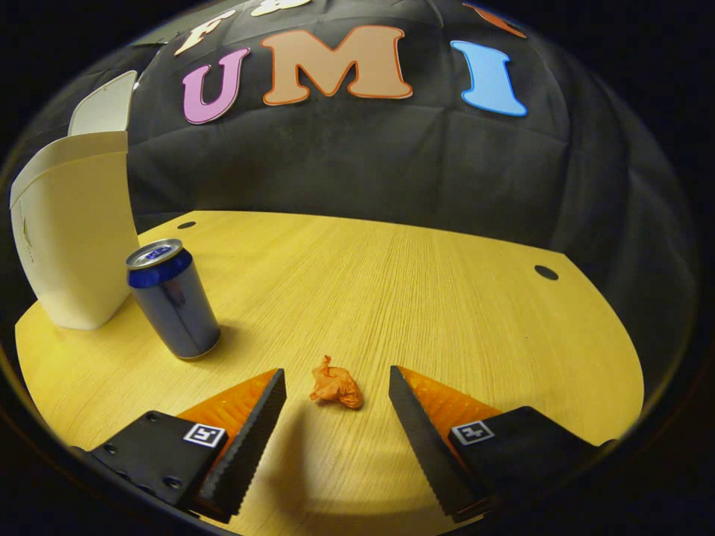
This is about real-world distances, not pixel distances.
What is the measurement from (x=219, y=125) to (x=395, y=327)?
2.417 ft

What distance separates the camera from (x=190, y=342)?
0.524ft

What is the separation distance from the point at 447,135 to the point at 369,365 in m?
0.548

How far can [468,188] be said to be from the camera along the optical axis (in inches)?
20.14

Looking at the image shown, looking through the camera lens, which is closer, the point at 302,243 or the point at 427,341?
the point at 427,341

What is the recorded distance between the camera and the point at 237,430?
0.068 m

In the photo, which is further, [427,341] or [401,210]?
[401,210]

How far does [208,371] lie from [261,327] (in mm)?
75

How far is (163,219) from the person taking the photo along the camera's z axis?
0.613 meters

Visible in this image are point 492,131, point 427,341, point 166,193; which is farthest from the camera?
point 166,193

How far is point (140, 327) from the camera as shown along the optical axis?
0.191 meters

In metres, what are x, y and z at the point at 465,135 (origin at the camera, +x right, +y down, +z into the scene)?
(0.252, -0.350, 0.444)

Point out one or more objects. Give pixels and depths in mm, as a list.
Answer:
- worktop (430, 298): 295 mm

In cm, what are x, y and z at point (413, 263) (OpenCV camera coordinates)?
(8.9, -0.9, 37.9)

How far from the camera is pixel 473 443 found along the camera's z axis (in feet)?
0.187

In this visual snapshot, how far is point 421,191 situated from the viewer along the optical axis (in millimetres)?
542

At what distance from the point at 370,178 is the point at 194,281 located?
19.38 inches

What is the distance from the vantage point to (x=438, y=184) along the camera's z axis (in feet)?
1.720
